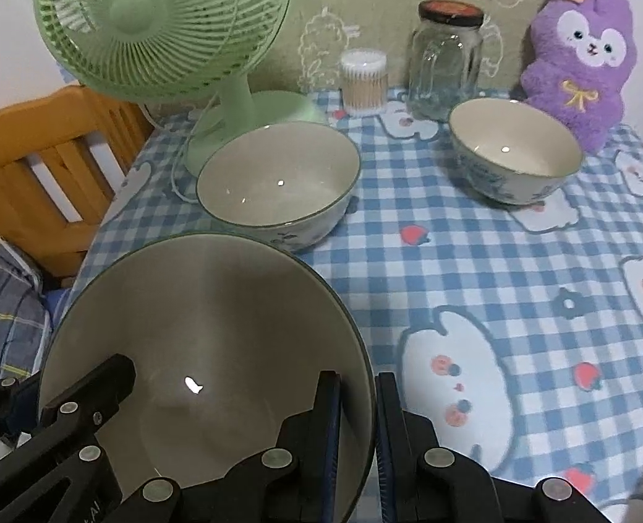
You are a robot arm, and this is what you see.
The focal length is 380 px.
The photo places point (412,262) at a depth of 29.9 centimetres.
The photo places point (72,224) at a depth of 67.6 centimetres.
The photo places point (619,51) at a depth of 28.9 centimetres.
